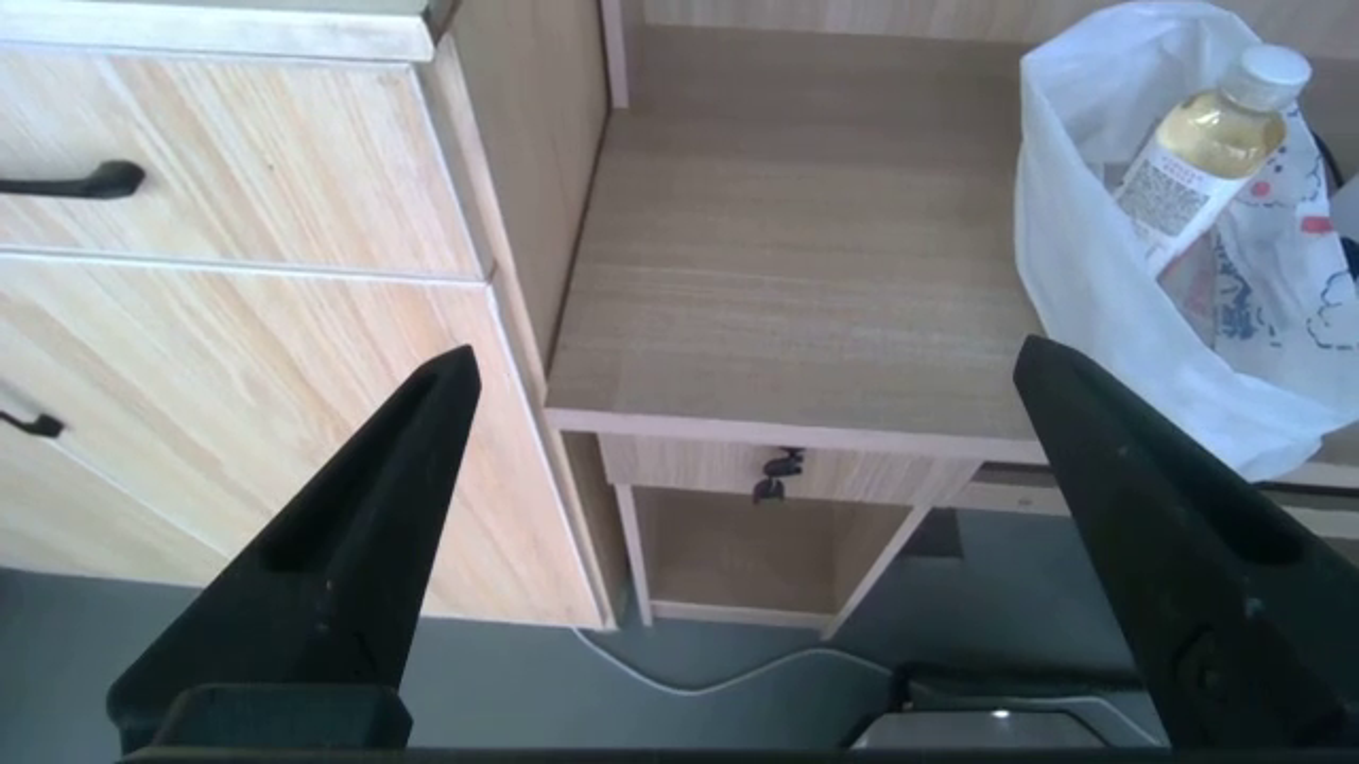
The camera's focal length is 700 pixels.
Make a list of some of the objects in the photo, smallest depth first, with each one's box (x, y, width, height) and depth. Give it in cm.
light wooden cabinet: [0, 0, 626, 628]; 35.0 cm
bottle with white cap: [1115, 45, 197, 231]; 40.2 cm
white plastic bag: [1015, 2, 344, 478]; 43.1 cm
light wooden cabinet: [548, 0, 811, 632]; 49.0 cm

